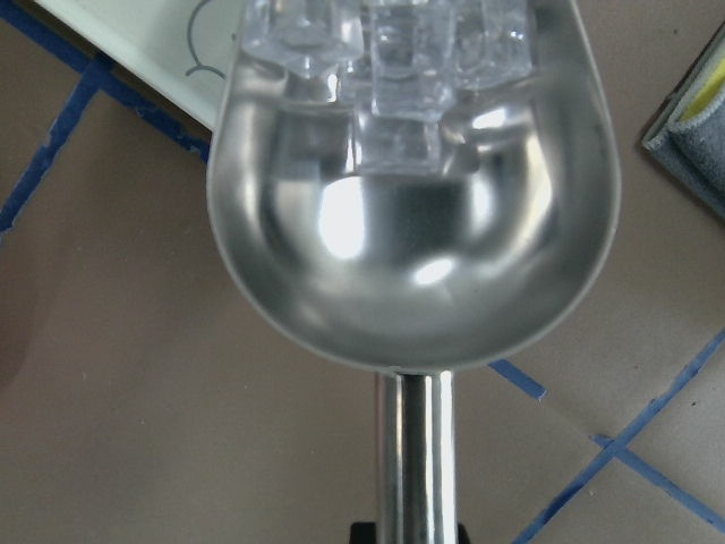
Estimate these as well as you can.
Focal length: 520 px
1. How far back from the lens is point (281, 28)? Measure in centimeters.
14.8 centimeters
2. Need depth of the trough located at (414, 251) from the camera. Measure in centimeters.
13.6 centimeters
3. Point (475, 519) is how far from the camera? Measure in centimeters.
37.2 centimeters
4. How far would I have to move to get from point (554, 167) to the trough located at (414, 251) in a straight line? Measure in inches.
2.2 inches
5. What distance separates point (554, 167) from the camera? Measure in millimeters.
156 millimeters
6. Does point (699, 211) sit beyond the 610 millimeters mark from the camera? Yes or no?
no
